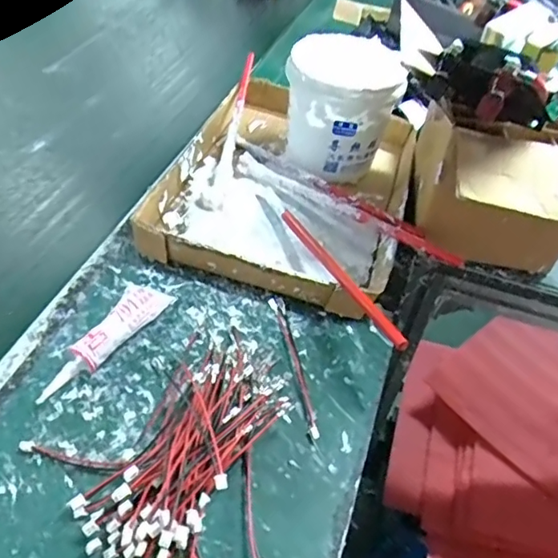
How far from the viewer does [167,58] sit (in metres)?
0.845

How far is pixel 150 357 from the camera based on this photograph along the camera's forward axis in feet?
1.469

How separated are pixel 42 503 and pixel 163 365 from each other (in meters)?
0.128

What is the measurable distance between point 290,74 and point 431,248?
0.789 feet

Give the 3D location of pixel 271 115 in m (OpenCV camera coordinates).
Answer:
(-0.010, -0.208, 0.706)

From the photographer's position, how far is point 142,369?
1.440ft

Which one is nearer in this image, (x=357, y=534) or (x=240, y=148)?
(x=240, y=148)

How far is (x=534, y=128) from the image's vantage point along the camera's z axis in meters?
0.483

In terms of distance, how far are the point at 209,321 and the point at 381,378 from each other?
0.152m

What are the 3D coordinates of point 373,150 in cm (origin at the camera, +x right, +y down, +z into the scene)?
(10.7, -14.6, 63.1)

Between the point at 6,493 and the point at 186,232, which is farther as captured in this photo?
the point at 186,232

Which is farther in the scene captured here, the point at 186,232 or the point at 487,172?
the point at 186,232

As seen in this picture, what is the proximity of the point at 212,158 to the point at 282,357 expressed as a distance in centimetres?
27.8

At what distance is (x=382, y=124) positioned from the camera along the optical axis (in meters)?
0.601

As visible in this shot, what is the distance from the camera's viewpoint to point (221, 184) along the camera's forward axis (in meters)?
0.600

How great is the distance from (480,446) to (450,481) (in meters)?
0.082

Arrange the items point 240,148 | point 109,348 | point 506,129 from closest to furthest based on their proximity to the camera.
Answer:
point 109,348 < point 506,129 < point 240,148

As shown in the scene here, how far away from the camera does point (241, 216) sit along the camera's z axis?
0.575 meters

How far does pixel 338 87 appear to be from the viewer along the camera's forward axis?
1.818ft

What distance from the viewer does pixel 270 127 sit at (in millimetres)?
698

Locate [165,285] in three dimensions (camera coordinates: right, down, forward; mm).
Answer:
(-103, 5, 502)

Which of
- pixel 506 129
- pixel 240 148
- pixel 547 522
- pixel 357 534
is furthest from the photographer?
pixel 357 534

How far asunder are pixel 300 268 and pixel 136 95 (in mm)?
392
